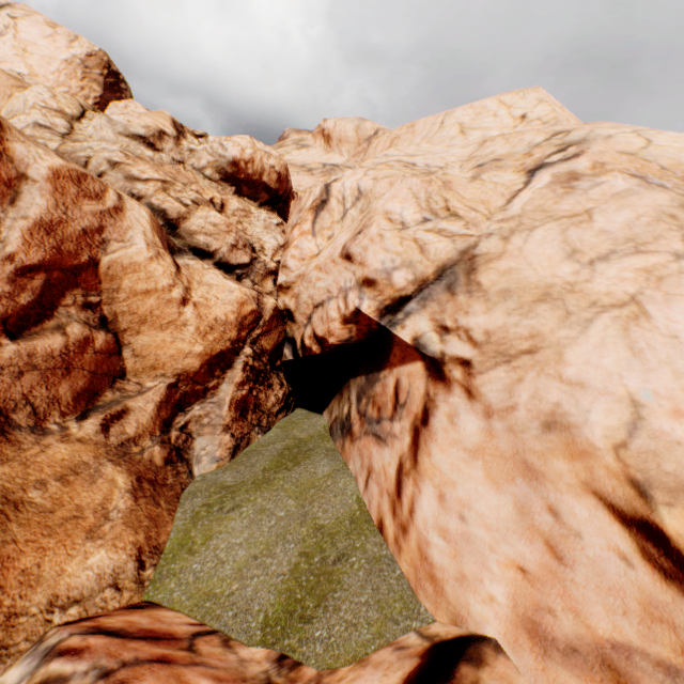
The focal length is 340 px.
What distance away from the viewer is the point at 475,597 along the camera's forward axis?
17.1ft

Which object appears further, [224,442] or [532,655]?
[224,442]

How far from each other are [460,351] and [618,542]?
3451 mm

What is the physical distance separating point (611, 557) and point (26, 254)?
9.96 meters

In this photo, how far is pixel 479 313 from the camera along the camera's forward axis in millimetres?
6398

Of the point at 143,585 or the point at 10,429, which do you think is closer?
the point at 10,429

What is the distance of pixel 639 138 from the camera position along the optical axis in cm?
793

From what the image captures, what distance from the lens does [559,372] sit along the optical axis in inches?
197

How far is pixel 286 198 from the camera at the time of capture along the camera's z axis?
576 inches

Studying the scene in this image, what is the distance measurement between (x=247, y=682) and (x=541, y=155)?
1206 centimetres

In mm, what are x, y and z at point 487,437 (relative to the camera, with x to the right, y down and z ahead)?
(2376, 1558, 5570)

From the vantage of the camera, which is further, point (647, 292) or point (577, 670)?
point (647, 292)

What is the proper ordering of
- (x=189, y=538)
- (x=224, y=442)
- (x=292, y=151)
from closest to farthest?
(x=189, y=538) < (x=224, y=442) < (x=292, y=151)

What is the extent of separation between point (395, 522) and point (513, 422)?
3.45 metres

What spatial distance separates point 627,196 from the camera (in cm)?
661

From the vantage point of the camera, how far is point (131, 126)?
1041cm

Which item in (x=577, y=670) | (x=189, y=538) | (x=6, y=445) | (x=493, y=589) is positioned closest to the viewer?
(x=577, y=670)

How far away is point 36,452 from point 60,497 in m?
0.95

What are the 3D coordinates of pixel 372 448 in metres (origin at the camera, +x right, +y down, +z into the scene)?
(0.77, 2.70, 8.69)

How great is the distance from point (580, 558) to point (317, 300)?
828 centimetres

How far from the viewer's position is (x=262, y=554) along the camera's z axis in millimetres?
7406

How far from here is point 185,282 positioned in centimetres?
860

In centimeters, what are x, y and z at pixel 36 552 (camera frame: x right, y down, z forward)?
(-493, 339, 553)
